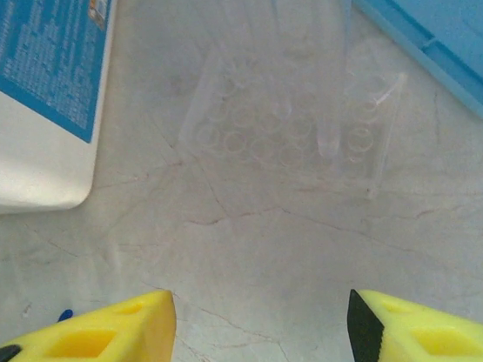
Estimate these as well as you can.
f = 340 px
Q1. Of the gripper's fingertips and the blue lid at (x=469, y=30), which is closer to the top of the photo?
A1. the blue lid at (x=469, y=30)

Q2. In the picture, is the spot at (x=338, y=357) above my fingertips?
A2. no

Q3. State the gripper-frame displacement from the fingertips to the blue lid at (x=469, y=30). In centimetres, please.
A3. right 14.7, up 6.1, forward 19.2

